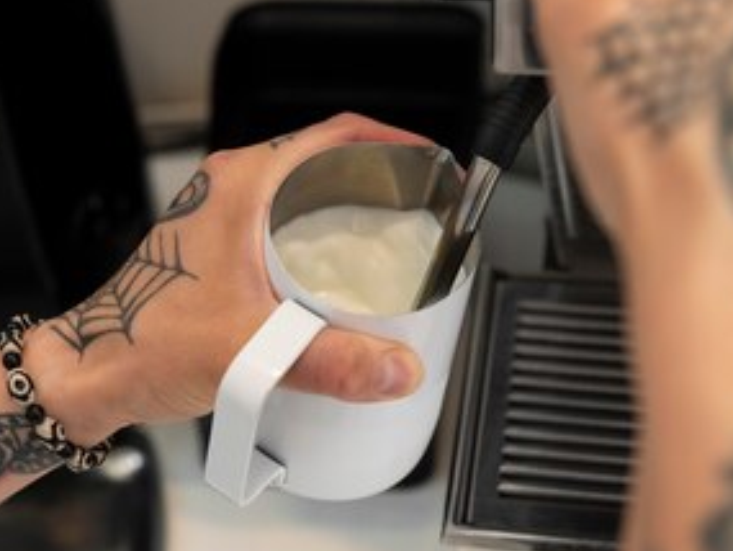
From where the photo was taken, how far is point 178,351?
1.82ft

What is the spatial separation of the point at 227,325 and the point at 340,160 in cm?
7

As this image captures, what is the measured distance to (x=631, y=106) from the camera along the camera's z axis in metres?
0.35

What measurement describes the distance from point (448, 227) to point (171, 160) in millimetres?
512

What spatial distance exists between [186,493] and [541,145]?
0.98ft

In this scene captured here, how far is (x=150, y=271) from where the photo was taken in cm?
57

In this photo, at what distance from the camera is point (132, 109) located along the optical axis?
92 centimetres

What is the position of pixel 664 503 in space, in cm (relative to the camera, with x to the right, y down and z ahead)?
(7, 5, 33)

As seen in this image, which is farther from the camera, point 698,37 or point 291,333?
point 291,333

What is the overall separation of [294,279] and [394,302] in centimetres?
4

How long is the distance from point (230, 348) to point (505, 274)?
17 cm

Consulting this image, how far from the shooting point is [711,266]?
33 cm

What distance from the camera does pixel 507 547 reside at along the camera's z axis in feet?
1.83

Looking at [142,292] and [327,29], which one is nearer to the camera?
[142,292]

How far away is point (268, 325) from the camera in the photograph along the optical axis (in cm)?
48

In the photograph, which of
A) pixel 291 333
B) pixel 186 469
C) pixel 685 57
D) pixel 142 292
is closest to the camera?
pixel 685 57

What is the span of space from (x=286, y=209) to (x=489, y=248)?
0.29m

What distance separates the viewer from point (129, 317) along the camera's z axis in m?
0.57

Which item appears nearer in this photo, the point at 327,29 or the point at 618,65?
the point at 618,65

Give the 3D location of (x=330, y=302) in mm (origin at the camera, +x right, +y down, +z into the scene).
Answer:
(-12, 9, 501)

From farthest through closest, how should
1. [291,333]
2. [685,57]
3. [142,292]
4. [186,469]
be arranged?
[186,469], [142,292], [291,333], [685,57]

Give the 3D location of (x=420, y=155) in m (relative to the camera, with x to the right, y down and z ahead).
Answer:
(0.02, -0.04, 0.55)

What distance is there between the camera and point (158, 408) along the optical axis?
0.58 metres
